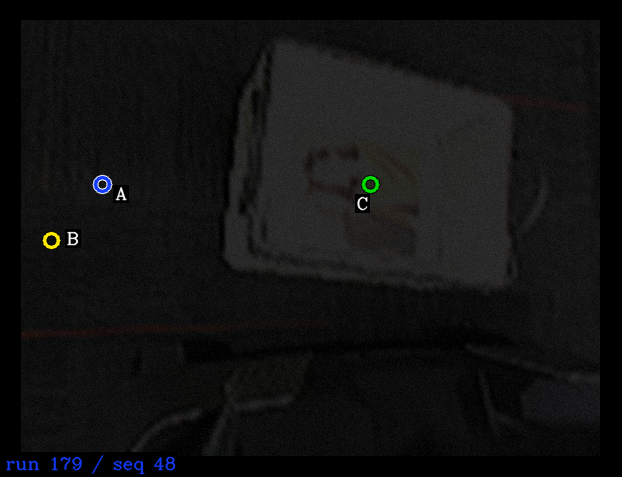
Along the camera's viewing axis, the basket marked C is 616 millimetres out.
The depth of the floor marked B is 541 millimetres.
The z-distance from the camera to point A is 573 millimetres.
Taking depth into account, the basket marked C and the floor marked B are 452 millimetres apart.
